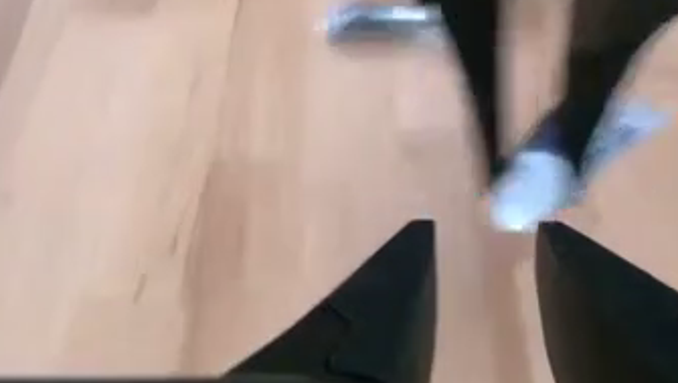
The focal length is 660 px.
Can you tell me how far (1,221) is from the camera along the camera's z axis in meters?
0.307

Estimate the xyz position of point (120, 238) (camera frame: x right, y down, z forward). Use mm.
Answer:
(-93, 19, 301)

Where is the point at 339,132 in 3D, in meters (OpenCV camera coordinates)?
(0.001, -0.030, 0.332)

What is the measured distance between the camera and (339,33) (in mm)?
370

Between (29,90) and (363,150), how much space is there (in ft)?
0.566

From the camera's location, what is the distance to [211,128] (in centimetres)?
33.4

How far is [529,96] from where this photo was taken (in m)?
0.344

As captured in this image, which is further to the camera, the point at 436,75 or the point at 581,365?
the point at 436,75

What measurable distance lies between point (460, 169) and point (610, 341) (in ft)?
0.816

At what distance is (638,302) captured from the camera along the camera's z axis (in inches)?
2.82

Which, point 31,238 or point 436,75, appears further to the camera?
point 436,75

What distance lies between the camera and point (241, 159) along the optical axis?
0.323 m

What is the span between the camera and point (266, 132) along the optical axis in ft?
1.092

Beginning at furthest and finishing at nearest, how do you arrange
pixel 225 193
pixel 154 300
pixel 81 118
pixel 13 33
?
pixel 13 33 > pixel 81 118 > pixel 225 193 > pixel 154 300

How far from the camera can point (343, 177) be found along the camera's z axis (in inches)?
12.45

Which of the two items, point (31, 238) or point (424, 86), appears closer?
point (31, 238)

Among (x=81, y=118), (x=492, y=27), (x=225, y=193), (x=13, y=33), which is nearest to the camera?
(x=492, y=27)

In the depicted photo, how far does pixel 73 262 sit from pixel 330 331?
249 millimetres

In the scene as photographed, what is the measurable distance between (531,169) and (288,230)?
0.133 m

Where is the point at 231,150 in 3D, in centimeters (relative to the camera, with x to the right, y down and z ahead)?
(-5.0, -2.0, 32.7)

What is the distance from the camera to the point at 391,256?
3.61 inches

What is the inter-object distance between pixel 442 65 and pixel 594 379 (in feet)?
0.969
